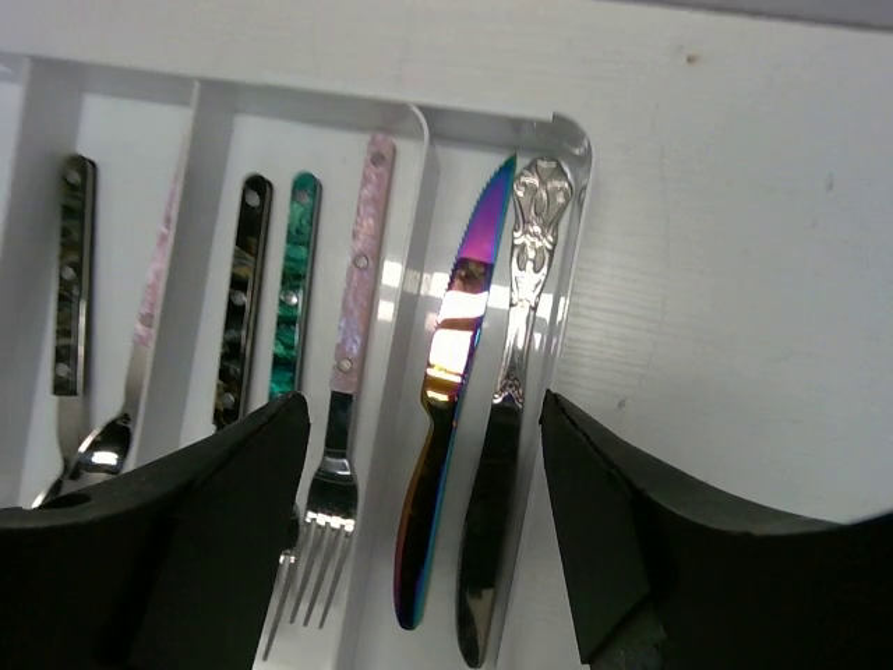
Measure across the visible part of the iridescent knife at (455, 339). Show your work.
Physical span: about 19.8 cm
Opposite edges: (397, 617), (488, 182)
Span in the image = sqrt((488 - 397)^2 + (617 - 182)^2) = 444 px
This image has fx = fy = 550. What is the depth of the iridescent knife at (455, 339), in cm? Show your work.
Depth = focal length * physical span / span in the image = 550 * 19.8 / 444 = 24.5 cm
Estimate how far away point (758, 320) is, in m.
0.237
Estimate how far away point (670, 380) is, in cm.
24.1
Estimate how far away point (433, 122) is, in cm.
22.8
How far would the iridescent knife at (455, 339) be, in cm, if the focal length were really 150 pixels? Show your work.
Depth = focal length * physical span / span in the image = 150 * 19.8 / 444 = 6.7 cm
